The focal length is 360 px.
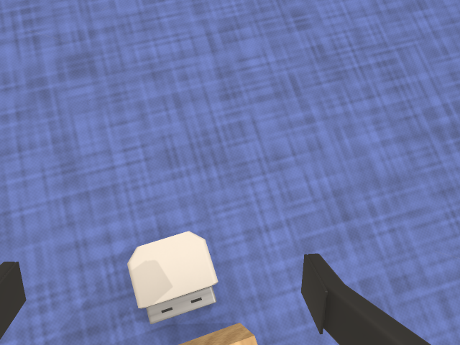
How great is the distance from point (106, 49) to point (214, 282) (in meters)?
0.14

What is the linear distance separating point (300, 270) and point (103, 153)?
116mm

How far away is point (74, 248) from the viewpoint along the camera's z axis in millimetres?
171

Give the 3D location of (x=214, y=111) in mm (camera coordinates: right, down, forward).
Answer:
(-9, -33, 199)

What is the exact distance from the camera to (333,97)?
0.21 meters

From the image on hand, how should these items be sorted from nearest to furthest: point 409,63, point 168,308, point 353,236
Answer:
1. point 168,308
2. point 353,236
3. point 409,63

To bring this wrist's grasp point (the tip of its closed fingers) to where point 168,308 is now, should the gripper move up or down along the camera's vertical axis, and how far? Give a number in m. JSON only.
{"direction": "down", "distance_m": 0.028}

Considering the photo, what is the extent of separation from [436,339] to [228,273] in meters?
0.10

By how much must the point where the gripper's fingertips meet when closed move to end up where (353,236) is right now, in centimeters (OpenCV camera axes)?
(8.3, 0.0, 7.8)

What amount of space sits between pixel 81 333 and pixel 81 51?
0.483ft

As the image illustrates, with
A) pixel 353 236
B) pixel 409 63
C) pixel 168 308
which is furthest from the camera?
pixel 409 63

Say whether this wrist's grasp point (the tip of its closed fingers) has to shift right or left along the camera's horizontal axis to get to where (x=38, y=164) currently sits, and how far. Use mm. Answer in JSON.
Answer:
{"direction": "left", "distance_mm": 77}

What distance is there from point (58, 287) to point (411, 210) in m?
0.18

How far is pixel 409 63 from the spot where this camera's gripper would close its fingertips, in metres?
0.19

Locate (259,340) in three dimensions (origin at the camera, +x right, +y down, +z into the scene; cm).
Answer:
(1.4, 7.8, 17.1)

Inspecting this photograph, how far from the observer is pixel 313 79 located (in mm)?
212

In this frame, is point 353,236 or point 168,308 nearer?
point 168,308

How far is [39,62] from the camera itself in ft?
0.64

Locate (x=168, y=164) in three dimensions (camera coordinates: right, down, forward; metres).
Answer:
(-0.033, -0.004, 0.188)

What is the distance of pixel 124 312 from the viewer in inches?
6.57

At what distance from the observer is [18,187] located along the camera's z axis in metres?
0.18

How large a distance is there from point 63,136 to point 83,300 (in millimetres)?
83

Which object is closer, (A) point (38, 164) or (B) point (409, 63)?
(A) point (38, 164)

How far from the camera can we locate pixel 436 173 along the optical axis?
0.21m

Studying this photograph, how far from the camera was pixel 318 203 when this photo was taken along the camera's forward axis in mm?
193

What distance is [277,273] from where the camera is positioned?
18.0 centimetres
